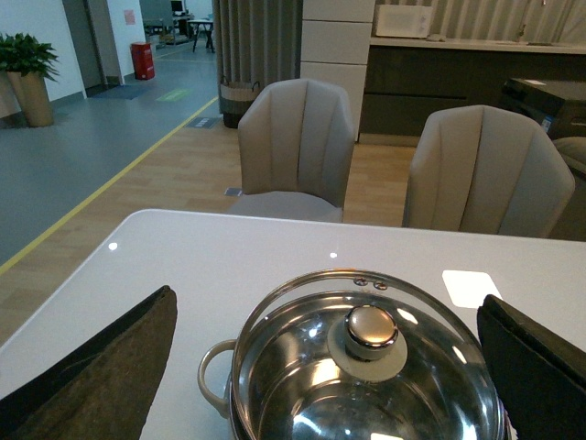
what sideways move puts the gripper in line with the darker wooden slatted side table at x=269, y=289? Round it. No darker wooden slatted side table in view, so I can't say.
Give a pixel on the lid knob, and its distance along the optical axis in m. x=372, y=331, 0.30 m
